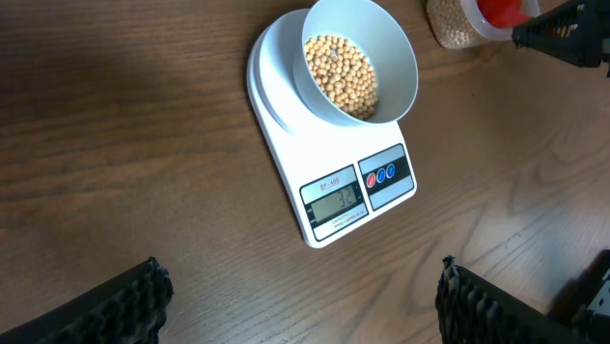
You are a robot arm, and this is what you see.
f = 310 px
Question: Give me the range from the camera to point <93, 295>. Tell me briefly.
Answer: Point <93, 295> lies at roughly 2.8 in from the camera.

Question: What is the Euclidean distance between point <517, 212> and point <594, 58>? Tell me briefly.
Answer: Point <517, 212> and point <594, 58> are 9.2 in apart.

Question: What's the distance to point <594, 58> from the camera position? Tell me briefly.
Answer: By my estimate, point <594, 58> is 12.0 in from the camera.

